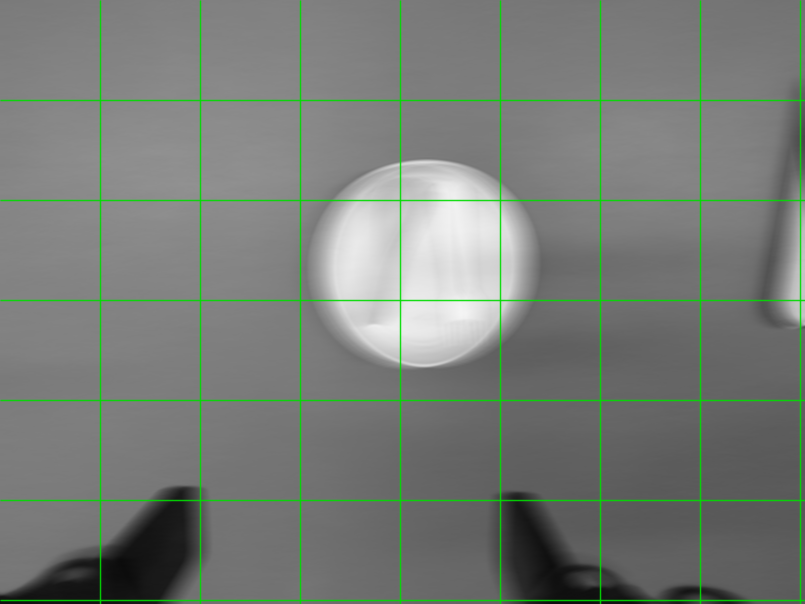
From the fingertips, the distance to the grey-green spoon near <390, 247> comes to 36.7 centimetres.
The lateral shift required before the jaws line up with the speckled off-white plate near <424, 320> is 5.2 centimetres right.
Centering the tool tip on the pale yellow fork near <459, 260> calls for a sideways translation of 8.5 centimetres right.
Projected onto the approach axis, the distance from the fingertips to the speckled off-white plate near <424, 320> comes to 37.0 centimetres.
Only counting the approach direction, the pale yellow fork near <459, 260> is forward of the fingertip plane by 35.5 centimetres.
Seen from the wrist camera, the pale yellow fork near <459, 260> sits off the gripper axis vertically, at 9.6 centimetres up.
